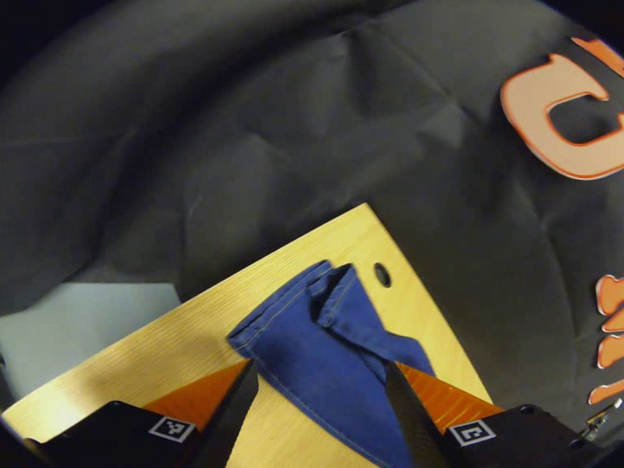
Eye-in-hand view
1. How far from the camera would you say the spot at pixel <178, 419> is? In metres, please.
0.064m
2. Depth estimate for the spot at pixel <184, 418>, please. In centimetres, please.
6.7cm
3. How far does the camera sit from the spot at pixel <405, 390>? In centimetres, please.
9.7cm
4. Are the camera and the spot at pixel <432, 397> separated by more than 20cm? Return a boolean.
false
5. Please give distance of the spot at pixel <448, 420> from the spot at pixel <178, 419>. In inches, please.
4.2in
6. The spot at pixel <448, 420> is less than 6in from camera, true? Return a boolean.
true
